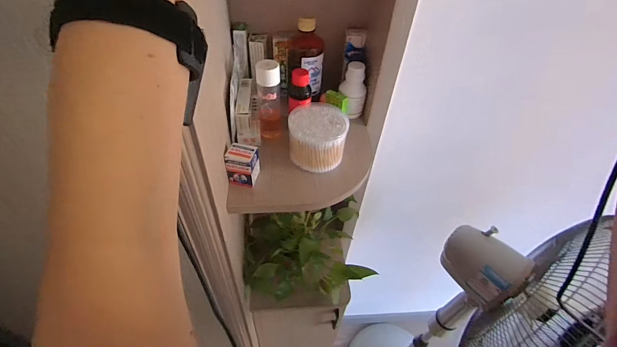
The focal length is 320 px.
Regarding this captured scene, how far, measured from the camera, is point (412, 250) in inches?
51.07

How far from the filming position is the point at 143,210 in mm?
154

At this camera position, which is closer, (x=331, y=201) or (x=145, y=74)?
(x=145, y=74)

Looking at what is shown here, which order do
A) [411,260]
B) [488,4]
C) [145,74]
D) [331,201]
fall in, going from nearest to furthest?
[145,74] < [331,201] < [488,4] < [411,260]

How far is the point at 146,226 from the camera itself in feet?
0.511

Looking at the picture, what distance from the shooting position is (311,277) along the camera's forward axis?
0.775 m

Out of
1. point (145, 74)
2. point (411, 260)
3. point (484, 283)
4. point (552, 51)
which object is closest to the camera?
point (145, 74)

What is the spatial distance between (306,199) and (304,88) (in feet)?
0.658

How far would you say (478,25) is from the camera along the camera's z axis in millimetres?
828

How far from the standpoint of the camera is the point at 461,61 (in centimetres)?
91.5

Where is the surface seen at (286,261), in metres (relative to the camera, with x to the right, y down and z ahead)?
(-0.050, 0.198, 0.705)

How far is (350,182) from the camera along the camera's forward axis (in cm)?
54.0

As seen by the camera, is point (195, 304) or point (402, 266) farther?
point (402, 266)

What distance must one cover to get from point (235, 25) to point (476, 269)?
2.212 feet

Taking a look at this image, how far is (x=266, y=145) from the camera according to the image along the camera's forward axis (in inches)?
23.38

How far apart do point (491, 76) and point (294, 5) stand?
569 mm

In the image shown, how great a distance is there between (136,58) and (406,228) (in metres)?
1.282

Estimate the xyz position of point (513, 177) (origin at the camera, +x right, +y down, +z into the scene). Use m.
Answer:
(0.584, 0.011, 0.913)

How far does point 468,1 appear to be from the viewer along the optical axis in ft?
2.709

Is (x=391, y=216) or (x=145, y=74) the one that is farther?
(x=391, y=216)

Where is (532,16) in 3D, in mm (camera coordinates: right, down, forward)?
(477, -334, 687)

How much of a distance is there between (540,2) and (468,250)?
53.3 cm
